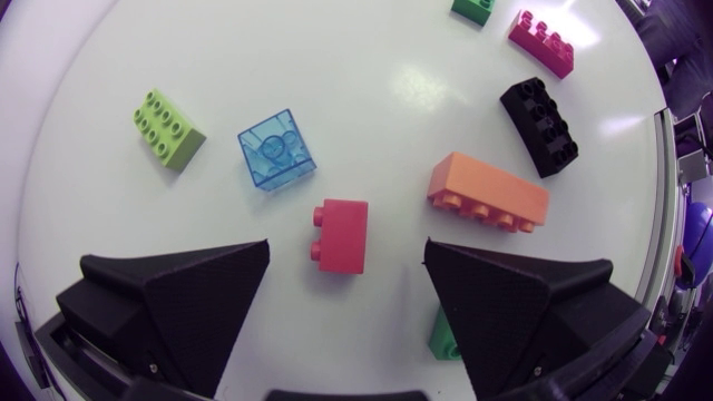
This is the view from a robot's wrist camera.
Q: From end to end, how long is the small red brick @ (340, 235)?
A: about 3.1 centimetres
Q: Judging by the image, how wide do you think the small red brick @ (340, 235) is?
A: about 1.9 centimetres
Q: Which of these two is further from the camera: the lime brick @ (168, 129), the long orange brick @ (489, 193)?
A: the lime brick
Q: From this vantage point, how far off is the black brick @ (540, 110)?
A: about 12.3 centimetres
